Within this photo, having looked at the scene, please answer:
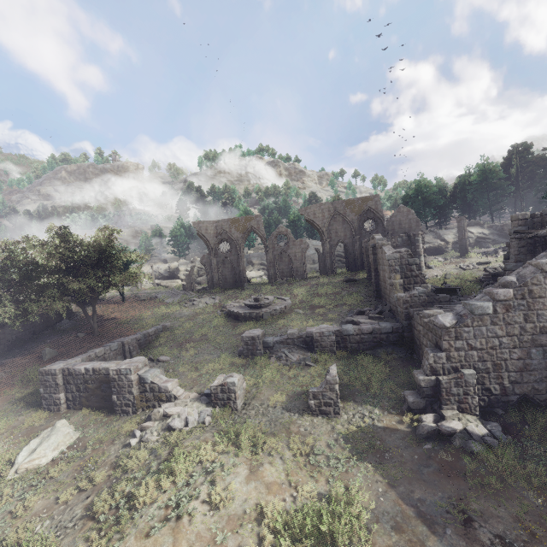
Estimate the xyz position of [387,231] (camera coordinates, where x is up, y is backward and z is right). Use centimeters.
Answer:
(548, -3544, 1478)

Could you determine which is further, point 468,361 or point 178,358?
point 178,358

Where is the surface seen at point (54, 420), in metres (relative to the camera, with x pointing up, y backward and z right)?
(-7.67, -14.31, -11.47)

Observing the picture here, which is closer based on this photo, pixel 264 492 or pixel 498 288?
pixel 264 492

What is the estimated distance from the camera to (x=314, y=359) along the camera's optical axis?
16.3 m

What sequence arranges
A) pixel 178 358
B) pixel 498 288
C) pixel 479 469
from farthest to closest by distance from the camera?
1. pixel 178 358
2. pixel 498 288
3. pixel 479 469

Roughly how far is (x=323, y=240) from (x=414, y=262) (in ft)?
59.1

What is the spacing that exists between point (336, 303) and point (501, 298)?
1487 cm

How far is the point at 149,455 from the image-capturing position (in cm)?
1048

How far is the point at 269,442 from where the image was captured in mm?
10281

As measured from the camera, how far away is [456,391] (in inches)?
428

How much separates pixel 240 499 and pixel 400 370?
364 inches

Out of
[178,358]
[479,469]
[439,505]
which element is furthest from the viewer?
[178,358]

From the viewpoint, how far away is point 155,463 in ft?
31.6

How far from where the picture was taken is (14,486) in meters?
10.5

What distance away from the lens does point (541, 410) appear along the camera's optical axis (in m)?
10.5

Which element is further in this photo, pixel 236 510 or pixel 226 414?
pixel 226 414

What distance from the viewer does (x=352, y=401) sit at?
12.7m

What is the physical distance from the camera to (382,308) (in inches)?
861

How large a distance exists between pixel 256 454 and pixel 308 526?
2.76m

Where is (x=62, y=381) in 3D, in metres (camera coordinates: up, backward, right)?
(-5.93, -15.01, -11.56)

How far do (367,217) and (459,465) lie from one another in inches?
1209

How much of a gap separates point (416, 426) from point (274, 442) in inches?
223
